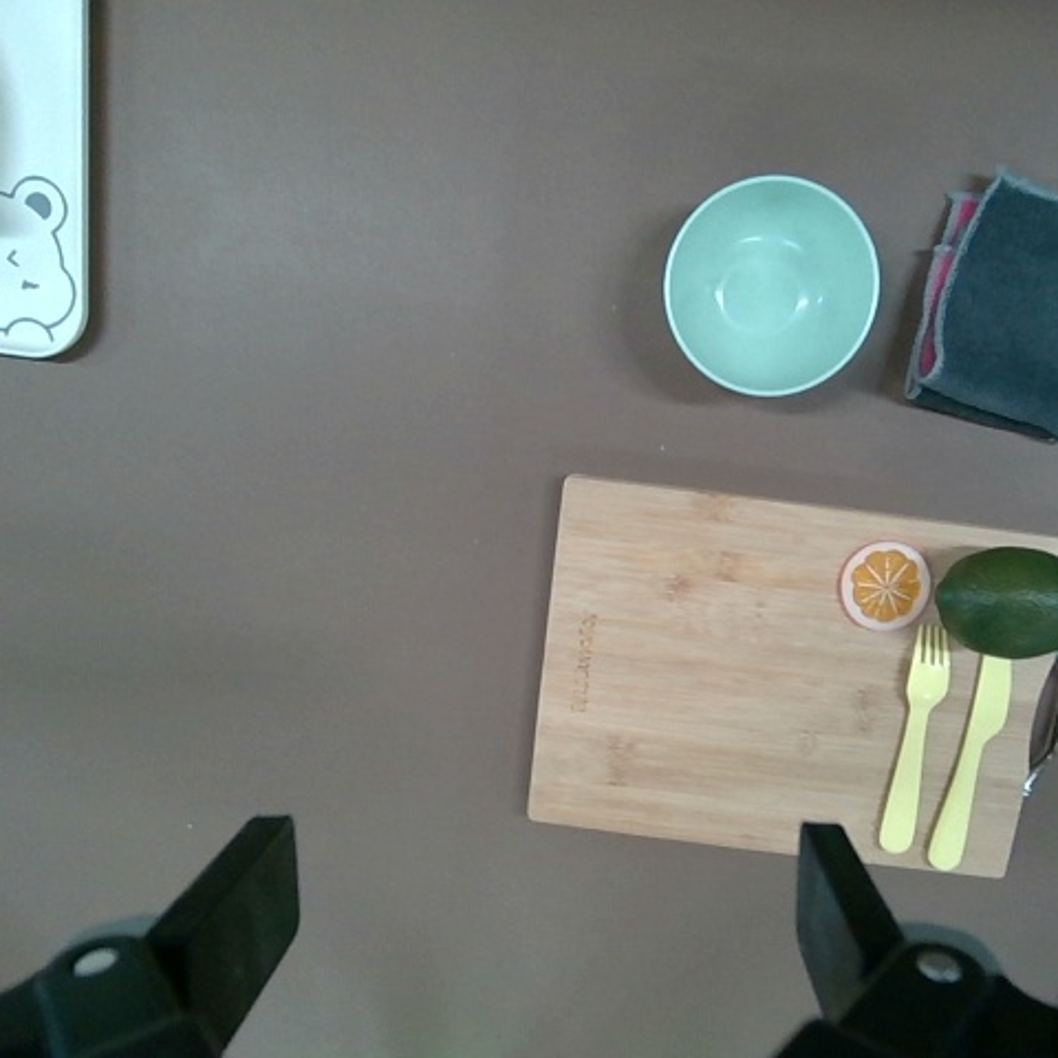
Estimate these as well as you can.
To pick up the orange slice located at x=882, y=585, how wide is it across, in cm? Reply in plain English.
The orange slice located at x=882, y=585 has a width of 5.8 cm.
